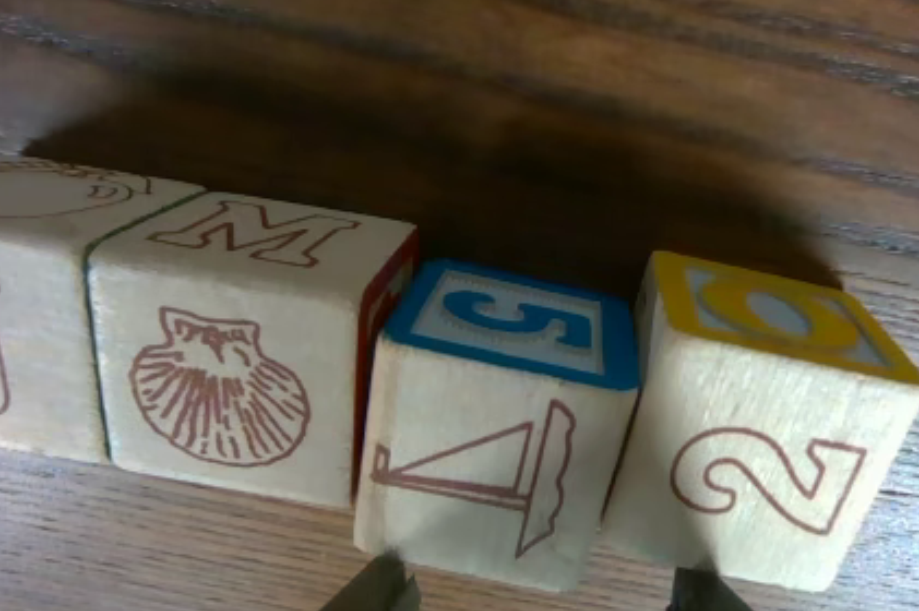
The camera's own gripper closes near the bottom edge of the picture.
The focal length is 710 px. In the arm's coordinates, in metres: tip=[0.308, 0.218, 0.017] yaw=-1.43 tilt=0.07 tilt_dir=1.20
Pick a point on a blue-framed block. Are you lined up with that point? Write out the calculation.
Blue-framed block: at (500, 317)
Spot straight below the gripper: (544, 480)
Error right in the image ~ -0.005 m
Error up in the image ~ 0.037 m
Image right, in the arm's axes = (cos(yaw), sin(yaw)) = (cos(-1.43), sin(-1.43)) = (0.140, -0.990)
Image up, in the arm's axes = (-sin(yaw), cos(yaw)) = (0.990, 0.140)
Move = error right * image right + error up * image up = -0.005 * (0.140, -0.990) + 0.037 * (0.990, 0.140) = (0.036, 0.010) m
Goal = tip + move = (0.308, 0.218) + (0.036, 0.010) = (0.344, 0.228) m
Distance to move = sqrt(0.036**2 + 0.010**2) = 0.037 m
Lined up (within 0.02 m)? 0.037 >= 0.02, so no
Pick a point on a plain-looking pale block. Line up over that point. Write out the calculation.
Plain-looking pale block: at (782, 400)
Spot straight below the gripper: (544, 480)
Error right in the image ~ 0.027 m
Error up in the image ~ 0.033 m
Image right, in the arm's axes = (cos(yaw), sin(yaw)) = (cos(-1.43), sin(-1.43)) = (0.140, -0.990)
Image up, in the arm's axes = (-sin(yaw), cos(yaw)) = (0.990, 0.140)
Move = error right * image right + error up * image up = 0.027 * (0.140, -0.990) + 0.033 * (0.990, 0.140) = (0.036, -0.022) m
Goal = tip + move = (0.308, 0.218) + (0.036, -0.022) = (0.344, 0.196) m
Distance to move = sqrt(0.036**2 + (-0.022)**2) = 0.042 m
Lined up to begin with (within 0.02 m)? 0.042 >= 0.02, so no
